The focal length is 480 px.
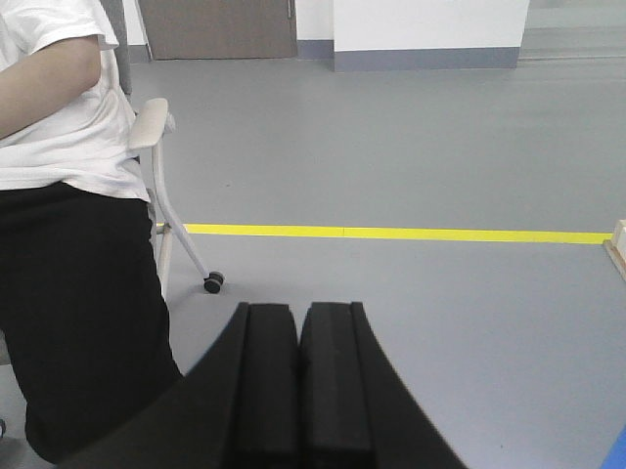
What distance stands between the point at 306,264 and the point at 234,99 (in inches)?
54.03

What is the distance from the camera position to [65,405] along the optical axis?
0.66 metres

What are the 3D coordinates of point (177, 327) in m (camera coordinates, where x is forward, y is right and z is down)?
(1.293, -0.326, 0.301)

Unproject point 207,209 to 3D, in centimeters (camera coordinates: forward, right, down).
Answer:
(173.8, -33.2, -1.7)

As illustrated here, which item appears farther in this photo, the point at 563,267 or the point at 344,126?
the point at 344,126

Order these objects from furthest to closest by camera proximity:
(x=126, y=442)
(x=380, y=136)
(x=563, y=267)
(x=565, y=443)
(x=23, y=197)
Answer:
(x=380, y=136), (x=563, y=267), (x=565, y=443), (x=23, y=197), (x=126, y=442)

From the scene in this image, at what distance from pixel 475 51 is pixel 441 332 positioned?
1936 mm

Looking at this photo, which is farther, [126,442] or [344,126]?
[344,126]

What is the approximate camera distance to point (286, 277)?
55.99 inches

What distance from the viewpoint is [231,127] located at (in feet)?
7.47

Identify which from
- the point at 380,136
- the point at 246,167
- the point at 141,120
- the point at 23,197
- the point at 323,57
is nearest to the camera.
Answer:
the point at 23,197

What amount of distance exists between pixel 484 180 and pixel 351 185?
480 millimetres

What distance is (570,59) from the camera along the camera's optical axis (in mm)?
2675

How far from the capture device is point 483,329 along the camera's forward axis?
48.01 inches

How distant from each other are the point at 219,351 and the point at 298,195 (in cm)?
167.8

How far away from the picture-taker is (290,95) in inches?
100.41

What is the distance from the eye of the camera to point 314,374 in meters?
0.09

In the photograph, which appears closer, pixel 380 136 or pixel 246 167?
pixel 246 167

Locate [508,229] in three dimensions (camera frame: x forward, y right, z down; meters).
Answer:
(1.540, 0.653, 0.046)

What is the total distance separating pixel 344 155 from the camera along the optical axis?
1988 millimetres

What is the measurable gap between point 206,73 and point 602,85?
208.9cm

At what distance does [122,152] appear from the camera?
81.9cm

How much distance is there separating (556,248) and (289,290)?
797 mm
